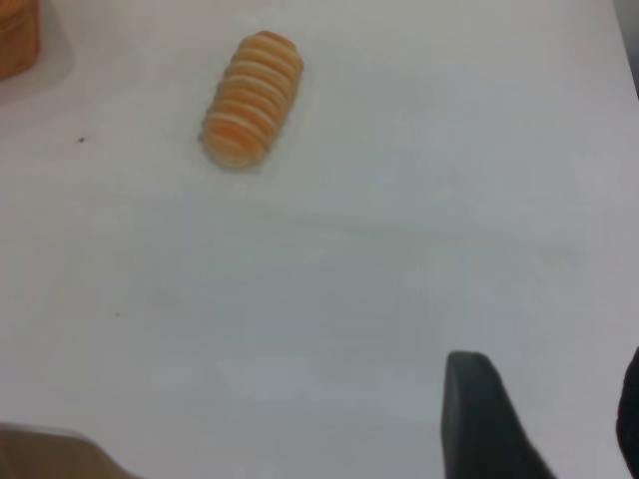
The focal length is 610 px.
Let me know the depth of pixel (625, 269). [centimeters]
50.0
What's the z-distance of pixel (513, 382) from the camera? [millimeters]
444
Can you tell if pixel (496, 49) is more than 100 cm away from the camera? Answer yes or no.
no
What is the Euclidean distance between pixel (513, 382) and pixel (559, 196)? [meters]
0.182
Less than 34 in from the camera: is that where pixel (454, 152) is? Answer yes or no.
yes
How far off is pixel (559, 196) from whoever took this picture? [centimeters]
53.4
